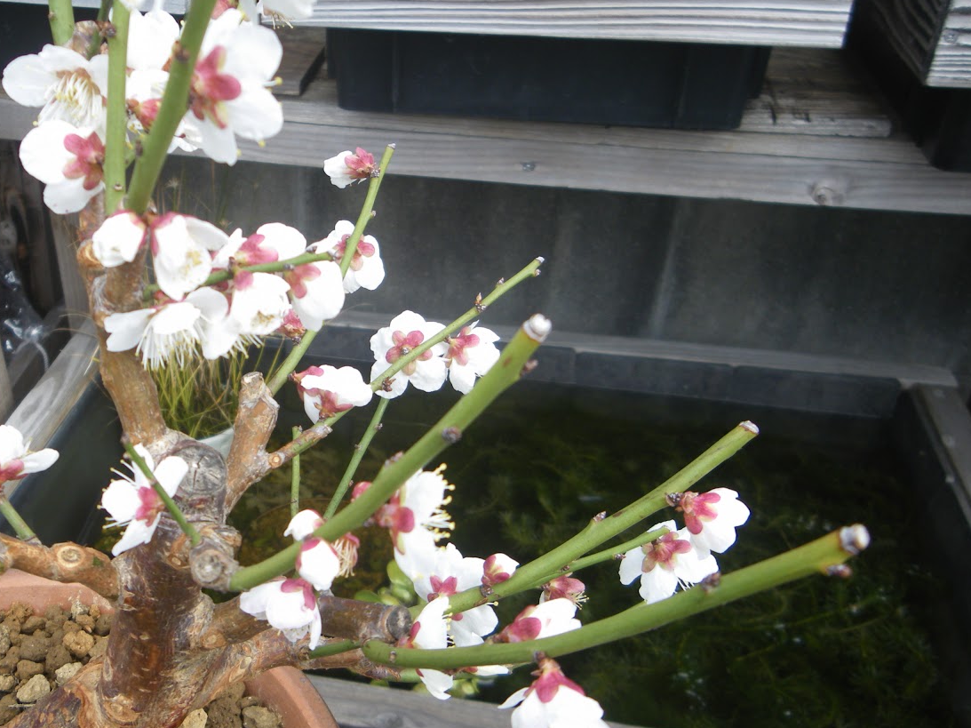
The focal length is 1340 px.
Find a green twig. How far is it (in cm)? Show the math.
Pixel: (645, 615)
Endpoints: (368, 658), (867, 542)
Span in the image = √((867 - 368)² + (658 - 542)²) = 512 px
Physical span ≈ 11.3 cm
Depth = focal length · physical span / span in the image = 1340 · 11.3 / 512 = 29.6 cm
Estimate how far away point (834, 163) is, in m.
0.570
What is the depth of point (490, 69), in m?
0.559
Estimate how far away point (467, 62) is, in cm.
55.9
